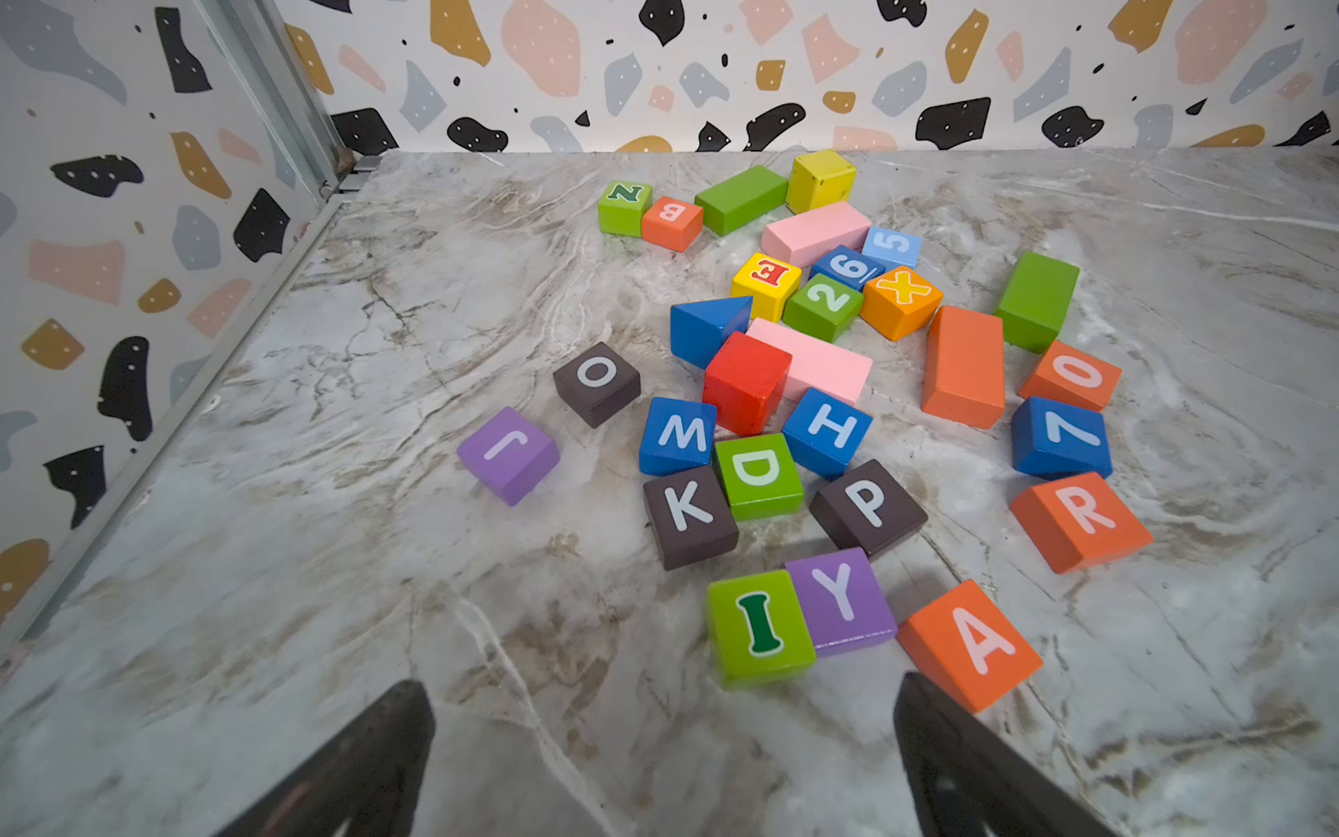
Tapping the cube at <1085, 530> on its right side as the camera sees it: will that move the cube at <1085, 530> away from the purple block at <509, 455>?
A: no B: yes
-> A
Which should a helper touch first if told to work through the objects from right to left in this photo, the cube at <1085, 530> or the purple block at <509, 455>?
A: the purple block B: the cube
-> B
